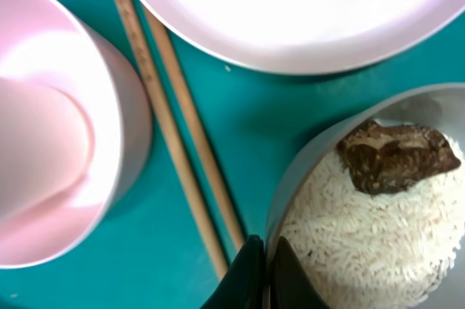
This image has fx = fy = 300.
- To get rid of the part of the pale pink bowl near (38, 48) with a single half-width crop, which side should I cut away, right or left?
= left
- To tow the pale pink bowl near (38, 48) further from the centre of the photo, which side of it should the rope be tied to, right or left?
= left
